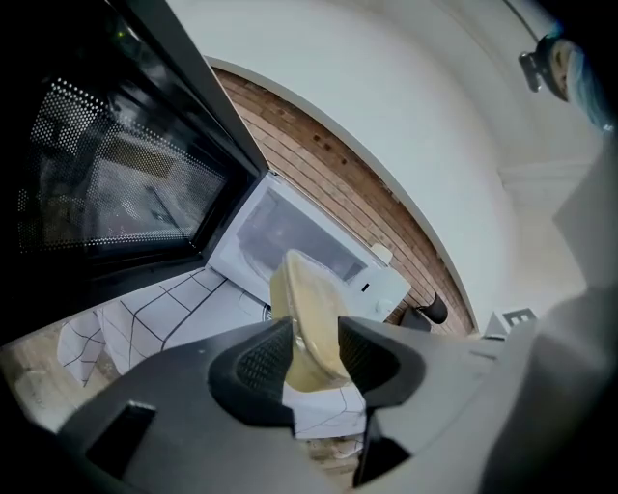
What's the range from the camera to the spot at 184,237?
Roughly 182 millimeters from the viewpoint.
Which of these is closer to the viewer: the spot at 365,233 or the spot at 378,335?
Looks like the spot at 378,335.
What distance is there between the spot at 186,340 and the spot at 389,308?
~381 millimeters
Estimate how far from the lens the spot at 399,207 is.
Somewhere near 795 millimeters.
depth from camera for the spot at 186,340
135 millimeters from the camera.
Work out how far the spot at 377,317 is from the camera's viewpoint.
314 millimeters.
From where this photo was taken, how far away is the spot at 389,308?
It's roughly 299 millimeters from the lens.
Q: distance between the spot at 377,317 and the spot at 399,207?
Estimated: 738 millimeters.
